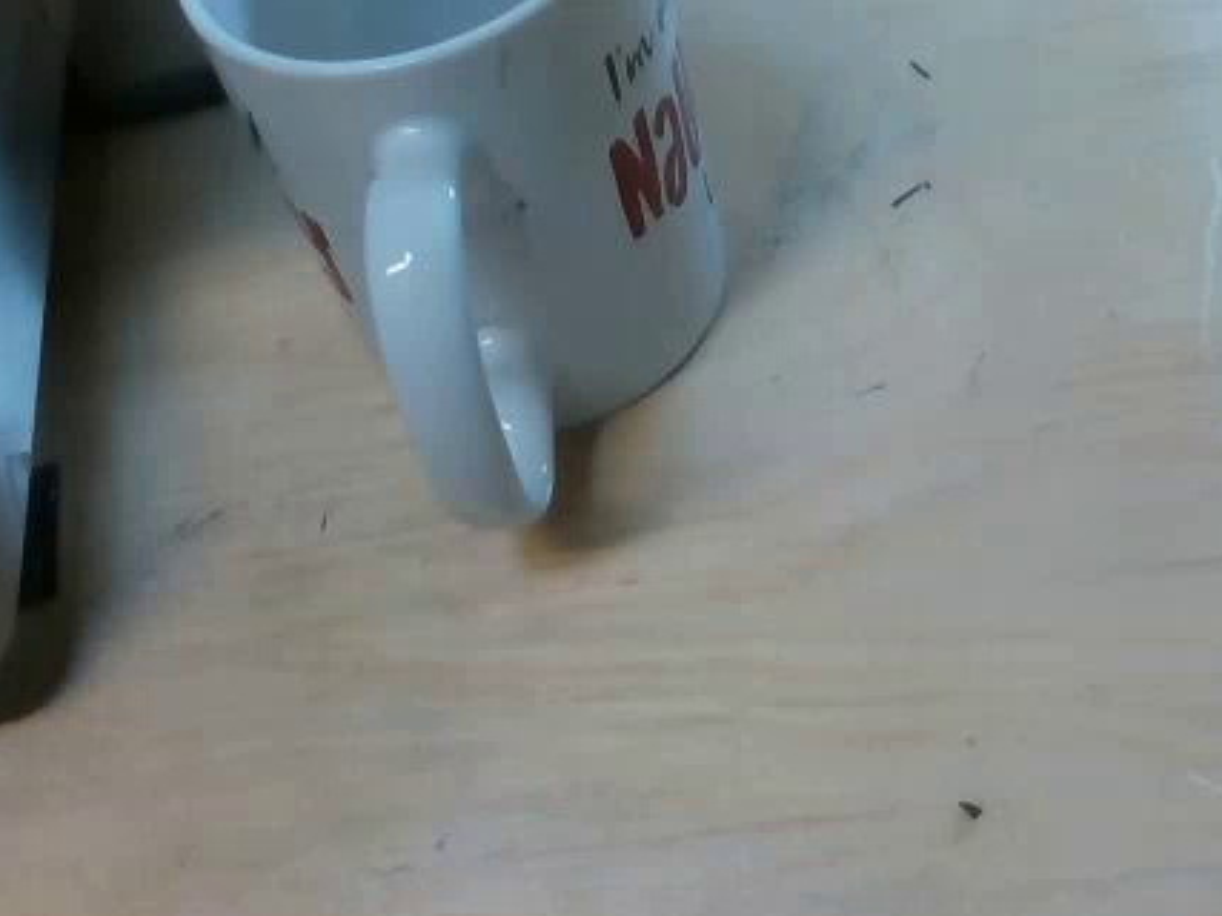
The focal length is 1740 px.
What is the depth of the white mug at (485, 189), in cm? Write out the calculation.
True size ≈ 7.2 cm
Edges: (333, 272), (686, 82)
Size in the image = √((686 - 333)² + (272 - 82)²) = 401 px
Distance from the camera = focal length × true size / size in the image = 1740 × 7.2 / 401 = 31.2 cm
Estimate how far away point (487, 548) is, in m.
0.342
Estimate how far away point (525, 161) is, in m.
0.292
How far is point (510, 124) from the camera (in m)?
0.285
